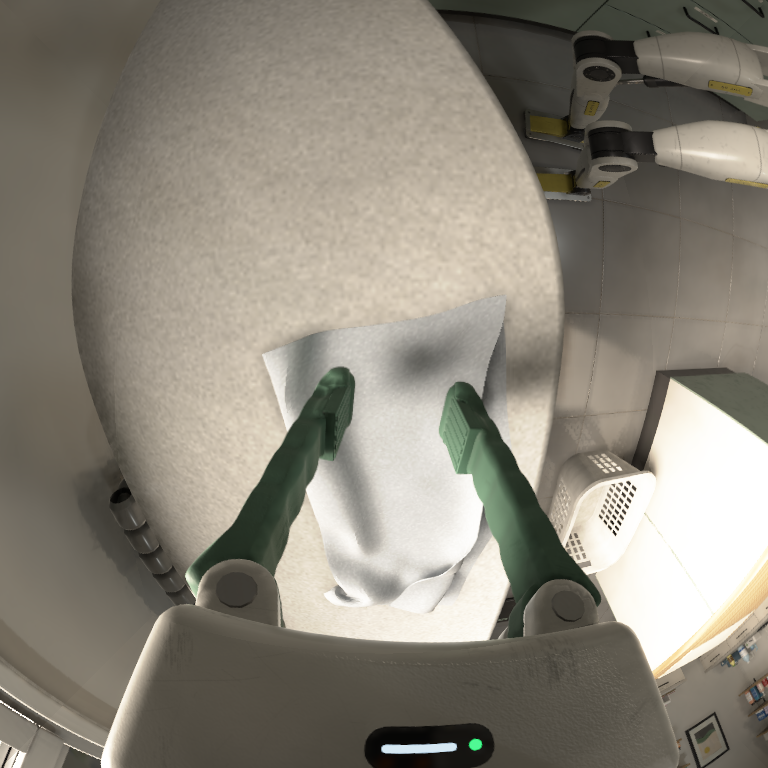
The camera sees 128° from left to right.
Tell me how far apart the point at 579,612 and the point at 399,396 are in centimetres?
16.4

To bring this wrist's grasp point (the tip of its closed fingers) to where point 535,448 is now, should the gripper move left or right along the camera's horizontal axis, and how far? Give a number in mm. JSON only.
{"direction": "right", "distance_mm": 101}

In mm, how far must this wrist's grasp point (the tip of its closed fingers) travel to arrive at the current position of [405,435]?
51

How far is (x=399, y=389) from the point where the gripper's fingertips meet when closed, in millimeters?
34

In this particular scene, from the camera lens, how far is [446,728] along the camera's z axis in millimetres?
31

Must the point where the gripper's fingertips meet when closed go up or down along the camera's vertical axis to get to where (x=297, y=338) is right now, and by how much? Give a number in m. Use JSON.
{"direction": "up", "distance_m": 0.038}

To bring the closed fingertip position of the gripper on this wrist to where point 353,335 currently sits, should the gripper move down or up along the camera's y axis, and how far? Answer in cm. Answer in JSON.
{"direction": "up", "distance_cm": 3.9}

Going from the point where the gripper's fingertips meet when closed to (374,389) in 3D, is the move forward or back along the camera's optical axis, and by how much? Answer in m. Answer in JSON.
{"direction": "forward", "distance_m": 0.034}

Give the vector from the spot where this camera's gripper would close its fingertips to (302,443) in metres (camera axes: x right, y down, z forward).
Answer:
(-0.036, 0.010, -0.058)

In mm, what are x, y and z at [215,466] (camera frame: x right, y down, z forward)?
(-131, 64, 240)

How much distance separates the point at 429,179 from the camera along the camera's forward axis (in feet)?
0.54

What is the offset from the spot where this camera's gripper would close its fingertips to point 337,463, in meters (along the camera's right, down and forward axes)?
(-0.038, 0.041, 0.043)

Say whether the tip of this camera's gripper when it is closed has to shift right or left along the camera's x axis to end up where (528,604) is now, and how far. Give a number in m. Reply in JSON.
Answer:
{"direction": "right", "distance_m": 0.028}

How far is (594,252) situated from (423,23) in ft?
3.65

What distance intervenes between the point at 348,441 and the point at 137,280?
185mm

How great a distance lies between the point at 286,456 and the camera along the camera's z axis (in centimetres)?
10.9

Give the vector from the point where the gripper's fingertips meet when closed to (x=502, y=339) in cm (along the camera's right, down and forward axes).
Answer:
(6.4, -3.7, 2.0)

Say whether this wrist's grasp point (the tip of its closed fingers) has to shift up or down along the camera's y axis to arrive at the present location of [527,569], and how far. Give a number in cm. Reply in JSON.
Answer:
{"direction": "down", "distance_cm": 4.3}

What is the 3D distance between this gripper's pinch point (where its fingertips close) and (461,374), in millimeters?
50

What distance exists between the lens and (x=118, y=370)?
21.1cm
